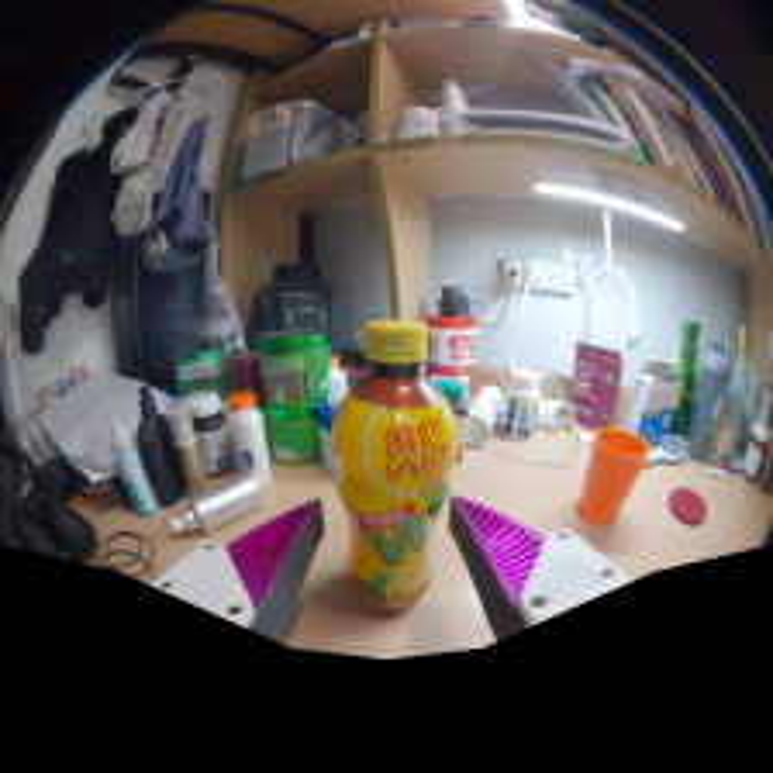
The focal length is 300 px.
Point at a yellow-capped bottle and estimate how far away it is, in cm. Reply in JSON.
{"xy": [395, 439], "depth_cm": 13.0}
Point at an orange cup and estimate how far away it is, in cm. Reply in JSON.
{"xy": [619, 457], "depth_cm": 22.8}
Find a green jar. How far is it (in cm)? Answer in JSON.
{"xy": [295, 429], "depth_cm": 38.0}
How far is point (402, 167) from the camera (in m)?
0.41
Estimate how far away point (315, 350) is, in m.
0.37
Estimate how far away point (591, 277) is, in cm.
56.6
